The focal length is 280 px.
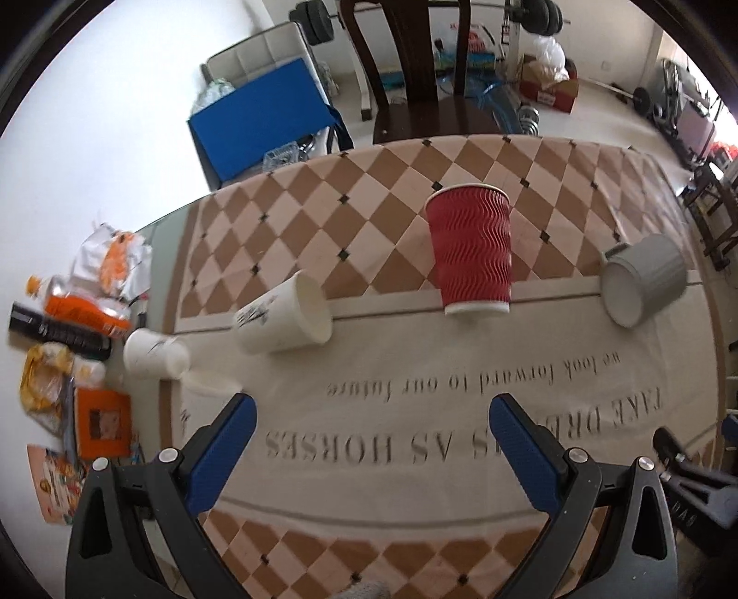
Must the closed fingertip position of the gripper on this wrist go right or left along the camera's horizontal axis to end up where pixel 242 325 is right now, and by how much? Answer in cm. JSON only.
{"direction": "left", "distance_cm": 12.9}

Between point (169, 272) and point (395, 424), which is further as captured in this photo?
point (169, 272)

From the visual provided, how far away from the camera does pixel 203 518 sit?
26.6 centimetres

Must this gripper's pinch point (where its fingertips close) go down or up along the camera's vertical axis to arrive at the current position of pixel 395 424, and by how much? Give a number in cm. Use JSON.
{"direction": "down", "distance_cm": 7.5}

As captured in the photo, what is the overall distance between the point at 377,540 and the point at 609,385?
30.2 cm

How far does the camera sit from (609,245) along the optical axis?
0.847 feet

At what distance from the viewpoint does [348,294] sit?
0.310 meters

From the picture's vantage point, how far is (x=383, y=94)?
81.6 cm

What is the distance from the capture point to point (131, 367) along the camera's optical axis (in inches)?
11.07

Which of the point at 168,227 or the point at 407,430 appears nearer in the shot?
the point at 407,430

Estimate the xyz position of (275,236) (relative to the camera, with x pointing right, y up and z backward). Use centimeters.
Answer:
(-12.7, 10.2, -35.5)

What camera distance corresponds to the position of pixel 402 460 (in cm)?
25.0

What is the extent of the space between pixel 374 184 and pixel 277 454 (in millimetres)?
350

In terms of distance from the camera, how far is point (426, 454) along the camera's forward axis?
0.248 meters

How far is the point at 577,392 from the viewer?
0.229 m

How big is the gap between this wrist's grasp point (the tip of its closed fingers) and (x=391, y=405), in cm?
15.1

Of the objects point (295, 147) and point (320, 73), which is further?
point (320, 73)

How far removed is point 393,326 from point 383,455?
0.132 metres

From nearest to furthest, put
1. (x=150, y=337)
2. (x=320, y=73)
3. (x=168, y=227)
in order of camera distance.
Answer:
(x=150, y=337), (x=168, y=227), (x=320, y=73)

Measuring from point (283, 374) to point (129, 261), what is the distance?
43.1 cm

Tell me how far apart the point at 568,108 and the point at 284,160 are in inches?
71.10

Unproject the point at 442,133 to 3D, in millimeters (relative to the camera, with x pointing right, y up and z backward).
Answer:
(233, 586, -773)

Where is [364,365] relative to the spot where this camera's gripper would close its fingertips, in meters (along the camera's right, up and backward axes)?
(-0.007, -0.019, -0.155)

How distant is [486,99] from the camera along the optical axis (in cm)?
108.3

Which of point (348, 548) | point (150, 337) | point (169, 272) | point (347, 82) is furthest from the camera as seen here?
point (347, 82)

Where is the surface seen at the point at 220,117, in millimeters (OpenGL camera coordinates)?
(-497, 645, -675)

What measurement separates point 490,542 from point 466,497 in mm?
68
